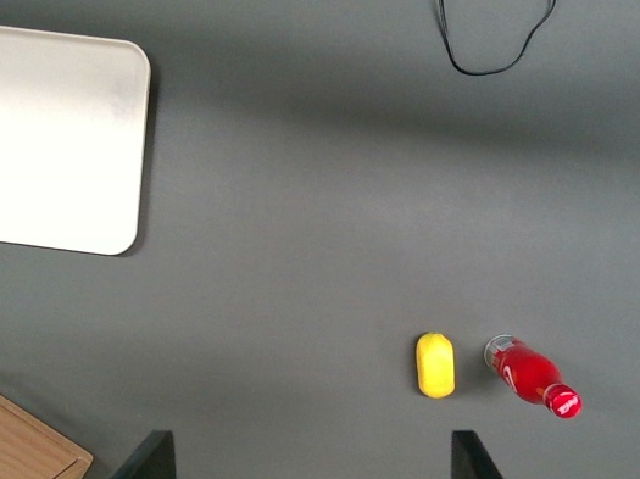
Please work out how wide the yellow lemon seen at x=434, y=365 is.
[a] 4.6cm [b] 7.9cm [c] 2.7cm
[a] 4.6cm
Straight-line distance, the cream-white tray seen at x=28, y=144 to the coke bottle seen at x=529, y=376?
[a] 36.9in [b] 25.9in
[b] 25.9in
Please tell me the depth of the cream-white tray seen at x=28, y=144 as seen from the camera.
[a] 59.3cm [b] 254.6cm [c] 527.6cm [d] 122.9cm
[a] 59.3cm
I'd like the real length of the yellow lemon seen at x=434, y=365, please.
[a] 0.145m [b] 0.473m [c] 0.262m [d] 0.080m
[d] 0.080m
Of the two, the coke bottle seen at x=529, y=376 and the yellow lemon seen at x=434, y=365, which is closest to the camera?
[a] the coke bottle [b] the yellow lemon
[a] the coke bottle
